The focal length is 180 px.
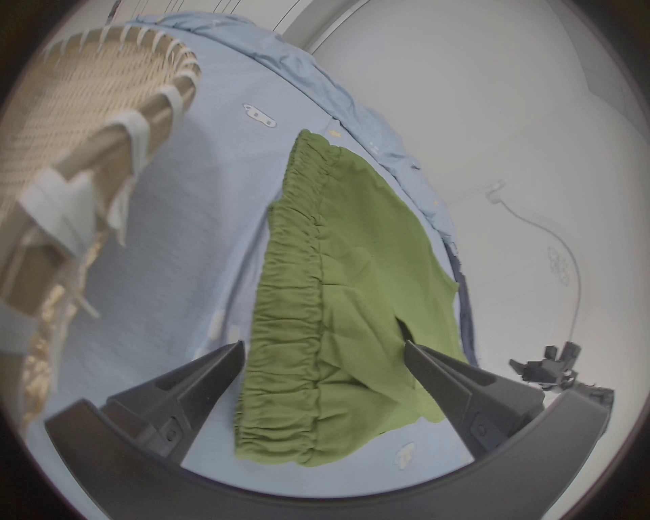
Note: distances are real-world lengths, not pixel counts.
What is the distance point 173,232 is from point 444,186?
1805 millimetres

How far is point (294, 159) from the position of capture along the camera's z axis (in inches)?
4.02

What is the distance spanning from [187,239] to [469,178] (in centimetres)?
176.3

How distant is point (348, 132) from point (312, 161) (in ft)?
1.36

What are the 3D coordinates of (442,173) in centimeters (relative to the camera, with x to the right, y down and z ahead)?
(113.7, -83.5, 138.9)

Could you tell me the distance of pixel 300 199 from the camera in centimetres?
10.1

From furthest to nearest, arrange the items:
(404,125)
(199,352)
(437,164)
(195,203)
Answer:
(437,164) → (404,125) → (195,203) → (199,352)

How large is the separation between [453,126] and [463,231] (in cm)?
91.7

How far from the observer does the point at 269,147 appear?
16.2cm

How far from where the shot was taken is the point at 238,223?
0.11m

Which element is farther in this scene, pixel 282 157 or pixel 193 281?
pixel 282 157

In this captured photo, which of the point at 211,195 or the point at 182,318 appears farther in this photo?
the point at 211,195

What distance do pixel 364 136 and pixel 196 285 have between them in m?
0.52

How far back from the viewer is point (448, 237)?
2.295 feet

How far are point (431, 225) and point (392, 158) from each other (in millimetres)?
329

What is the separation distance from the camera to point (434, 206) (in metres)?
0.61

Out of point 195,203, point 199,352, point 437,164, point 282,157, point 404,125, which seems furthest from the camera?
point 437,164

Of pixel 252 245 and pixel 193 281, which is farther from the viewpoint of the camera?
pixel 252 245

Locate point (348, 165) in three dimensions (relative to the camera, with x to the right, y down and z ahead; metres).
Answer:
(0.019, -0.073, 0.124)

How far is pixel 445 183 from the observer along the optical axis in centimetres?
130.3

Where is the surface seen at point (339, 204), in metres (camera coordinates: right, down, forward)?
(0.012, -0.044, 0.134)

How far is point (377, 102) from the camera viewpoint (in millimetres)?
1020

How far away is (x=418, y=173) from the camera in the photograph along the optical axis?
1.958 ft
